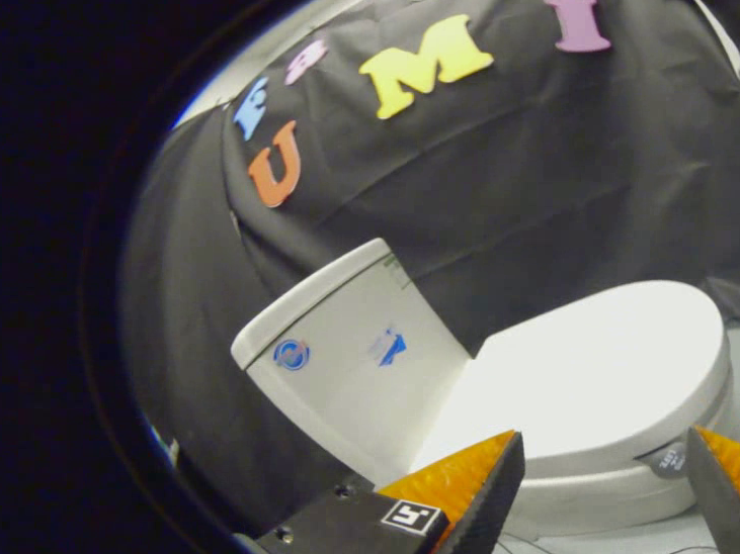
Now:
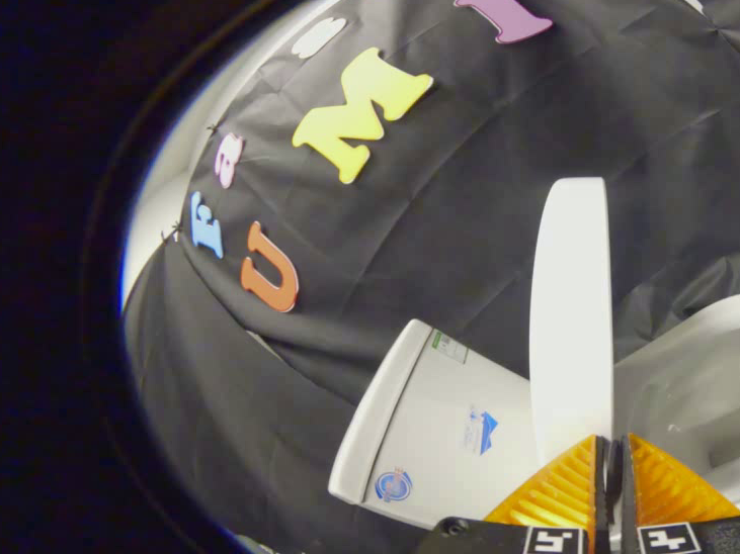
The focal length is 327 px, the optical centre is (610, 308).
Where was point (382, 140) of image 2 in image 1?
[427, 94]
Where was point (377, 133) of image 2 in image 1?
[426, 88]
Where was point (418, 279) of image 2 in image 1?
[394, 221]
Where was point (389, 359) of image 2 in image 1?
[341, 259]
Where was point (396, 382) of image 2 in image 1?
[339, 276]
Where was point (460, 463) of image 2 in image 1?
[358, 363]
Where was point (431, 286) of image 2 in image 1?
[403, 231]
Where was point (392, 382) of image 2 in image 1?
[336, 275]
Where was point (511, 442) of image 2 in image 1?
[409, 367]
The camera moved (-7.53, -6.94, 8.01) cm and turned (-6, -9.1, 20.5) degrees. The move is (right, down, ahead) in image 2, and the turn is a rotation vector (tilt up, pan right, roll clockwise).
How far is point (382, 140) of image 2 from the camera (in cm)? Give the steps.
Match in image 1: (427, 94)
Lens distortion: too large to triangulate
Depth by eye ≈ 62.3 cm
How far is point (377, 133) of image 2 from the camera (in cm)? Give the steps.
Match in image 1: (426, 88)
Lens distortion: too large to triangulate
Depth by eye ≈ 60.2 cm
